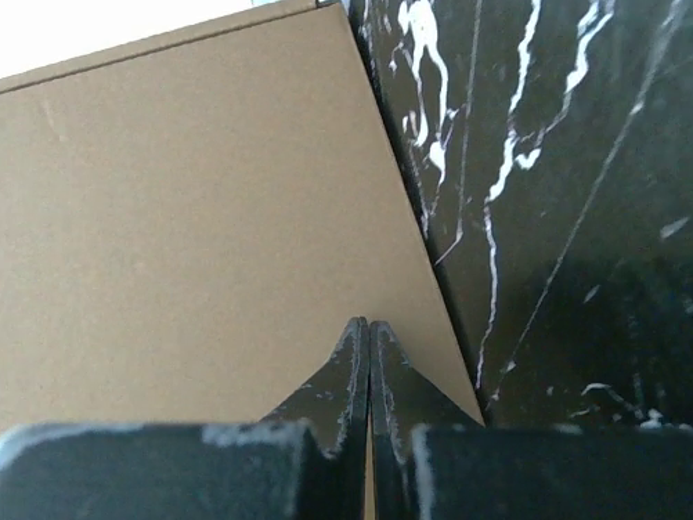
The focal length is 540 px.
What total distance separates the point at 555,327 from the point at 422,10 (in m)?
0.072

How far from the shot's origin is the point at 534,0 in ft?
0.240

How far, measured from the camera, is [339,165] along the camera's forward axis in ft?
0.532

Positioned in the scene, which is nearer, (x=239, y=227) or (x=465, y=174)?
(x=465, y=174)

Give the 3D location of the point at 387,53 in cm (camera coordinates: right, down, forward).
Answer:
(1.2, -5.7, 14.9)

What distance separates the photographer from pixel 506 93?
0.089 metres

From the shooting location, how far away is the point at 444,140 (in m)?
0.124

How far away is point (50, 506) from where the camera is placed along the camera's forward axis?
3.2cm

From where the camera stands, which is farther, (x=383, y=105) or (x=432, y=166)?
(x=383, y=105)

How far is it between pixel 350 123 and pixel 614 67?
0.110 meters

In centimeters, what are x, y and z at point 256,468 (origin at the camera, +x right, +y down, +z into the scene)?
(-0.6, 1.3, 3.5)

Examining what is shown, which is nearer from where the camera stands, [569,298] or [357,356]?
[569,298]

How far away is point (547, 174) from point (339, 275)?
81 millimetres

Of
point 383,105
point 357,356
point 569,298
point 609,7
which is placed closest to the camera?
point 609,7

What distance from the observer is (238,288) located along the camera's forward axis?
0.498ft

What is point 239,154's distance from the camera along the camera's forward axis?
0.523 ft

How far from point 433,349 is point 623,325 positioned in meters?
0.081

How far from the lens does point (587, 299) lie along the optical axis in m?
0.081

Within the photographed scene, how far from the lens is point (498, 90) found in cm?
9.1

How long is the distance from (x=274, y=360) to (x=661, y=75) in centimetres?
11.7

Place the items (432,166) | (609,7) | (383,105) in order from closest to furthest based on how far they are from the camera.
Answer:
(609,7)
(432,166)
(383,105)

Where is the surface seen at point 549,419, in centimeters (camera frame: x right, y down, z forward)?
(4.1, 3.2, 10.8)

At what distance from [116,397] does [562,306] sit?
11.1cm
